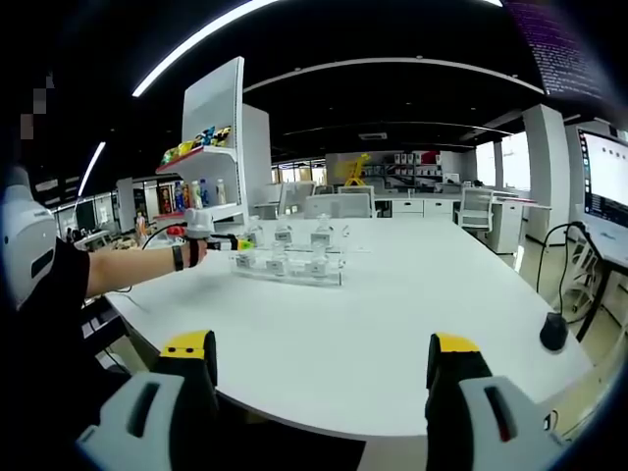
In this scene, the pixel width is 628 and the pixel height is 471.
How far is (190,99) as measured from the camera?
1.27 m

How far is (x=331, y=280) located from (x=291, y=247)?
13.7cm

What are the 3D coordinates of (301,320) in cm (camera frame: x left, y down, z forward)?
(3.8, 15.6, 36.1)

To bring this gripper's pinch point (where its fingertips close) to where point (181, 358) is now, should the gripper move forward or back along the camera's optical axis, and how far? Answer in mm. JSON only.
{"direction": "back", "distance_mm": 61}

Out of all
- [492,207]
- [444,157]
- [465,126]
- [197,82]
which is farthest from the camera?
[444,157]

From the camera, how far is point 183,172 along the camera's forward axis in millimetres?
1322

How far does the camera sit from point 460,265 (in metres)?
0.50

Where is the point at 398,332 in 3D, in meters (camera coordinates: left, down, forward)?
(-0.128, 0.160, 0.303)

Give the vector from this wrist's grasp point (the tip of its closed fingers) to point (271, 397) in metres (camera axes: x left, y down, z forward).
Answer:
(0.075, 0.147, 0.068)

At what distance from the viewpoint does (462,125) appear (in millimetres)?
3806

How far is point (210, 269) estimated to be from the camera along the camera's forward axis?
2.051 feet

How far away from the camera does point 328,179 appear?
5.53 metres

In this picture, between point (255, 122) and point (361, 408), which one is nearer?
point (361, 408)

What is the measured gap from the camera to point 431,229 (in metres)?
0.93

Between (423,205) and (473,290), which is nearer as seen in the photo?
(473,290)

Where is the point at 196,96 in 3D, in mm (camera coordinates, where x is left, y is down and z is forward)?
(1092, -1221, 1242)

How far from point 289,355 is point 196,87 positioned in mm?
2070

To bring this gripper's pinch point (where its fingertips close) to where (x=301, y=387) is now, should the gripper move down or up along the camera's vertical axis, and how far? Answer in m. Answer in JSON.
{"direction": "down", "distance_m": 0.139}

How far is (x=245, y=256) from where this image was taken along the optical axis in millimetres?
573

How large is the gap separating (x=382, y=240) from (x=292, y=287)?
0.46m

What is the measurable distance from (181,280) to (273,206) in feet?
8.11

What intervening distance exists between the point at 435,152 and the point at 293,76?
4460 mm

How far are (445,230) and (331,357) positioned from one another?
34.76 inches

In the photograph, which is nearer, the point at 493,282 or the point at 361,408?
the point at 361,408

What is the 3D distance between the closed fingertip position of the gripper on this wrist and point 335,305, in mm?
289

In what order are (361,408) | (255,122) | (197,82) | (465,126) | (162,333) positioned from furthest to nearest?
(465,126)
(255,122)
(197,82)
(162,333)
(361,408)

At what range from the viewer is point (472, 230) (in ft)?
7.10
